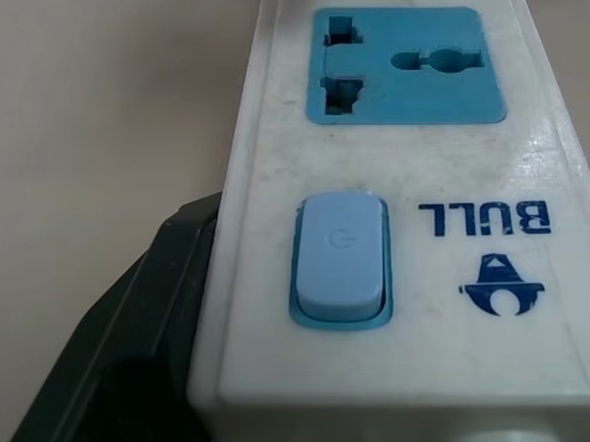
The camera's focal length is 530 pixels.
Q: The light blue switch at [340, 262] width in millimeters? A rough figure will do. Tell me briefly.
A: roughly 11 millimetres
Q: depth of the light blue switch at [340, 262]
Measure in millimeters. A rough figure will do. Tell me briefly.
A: 65 millimetres from the camera.
